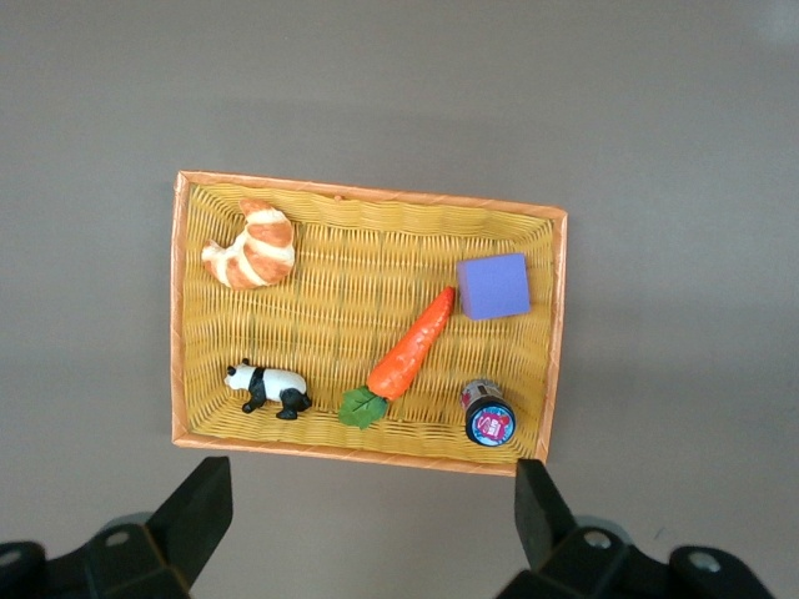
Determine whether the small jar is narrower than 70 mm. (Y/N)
Y

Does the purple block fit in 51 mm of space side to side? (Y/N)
N

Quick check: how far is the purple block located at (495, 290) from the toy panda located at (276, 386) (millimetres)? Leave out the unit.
255

